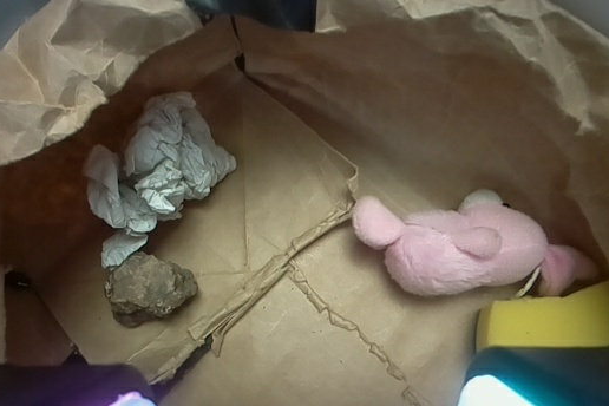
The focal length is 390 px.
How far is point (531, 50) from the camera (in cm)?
10.2
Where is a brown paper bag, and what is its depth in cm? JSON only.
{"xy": [427, 32], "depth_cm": 10.7}
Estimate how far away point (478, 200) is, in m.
0.163
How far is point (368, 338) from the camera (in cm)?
17.6
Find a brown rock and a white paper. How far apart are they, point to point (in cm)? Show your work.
Brown rock: pixel (150, 290), depth ≈ 15.2 cm
White paper: pixel (162, 164), depth ≈ 15.5 cm
Gap in the image plane ≈ 5.0 cm
Depth gap = 15.5 - 15.2 = 0.3 cm
Distance = √(gap in the image plane² + depth gap²) = √(5.0² + 0.3²) = 5.0 cm
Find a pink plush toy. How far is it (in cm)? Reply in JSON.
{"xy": [463, 246], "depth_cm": 14.7}
